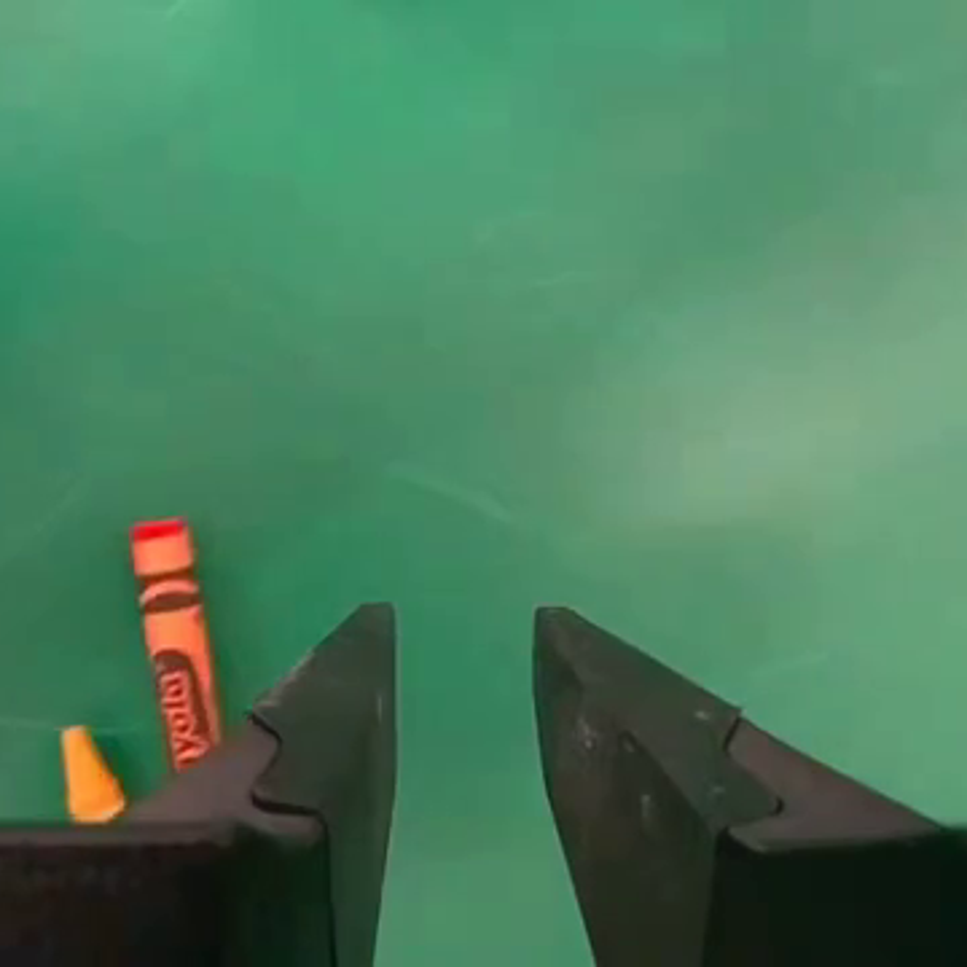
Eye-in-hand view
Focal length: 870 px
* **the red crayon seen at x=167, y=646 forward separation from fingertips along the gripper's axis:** 0.026m.
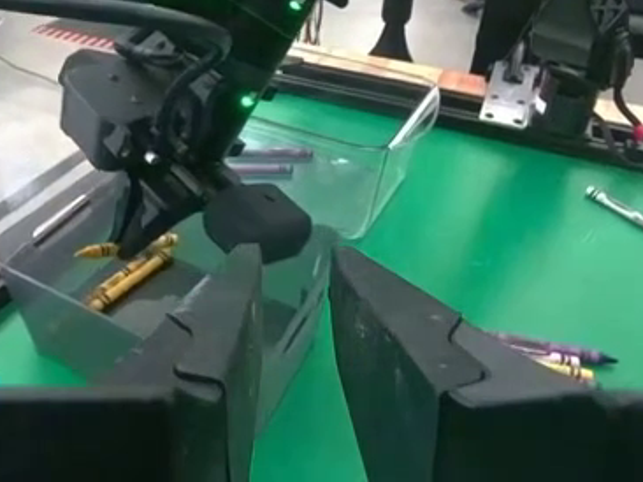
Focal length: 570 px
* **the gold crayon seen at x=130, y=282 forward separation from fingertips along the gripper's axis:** 0.279m.
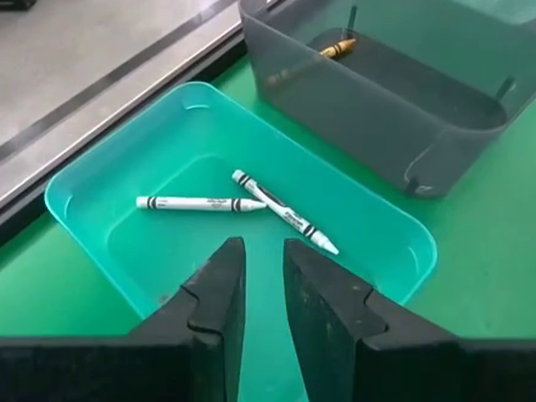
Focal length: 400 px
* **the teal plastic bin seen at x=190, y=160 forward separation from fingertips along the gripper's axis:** 0.196m.
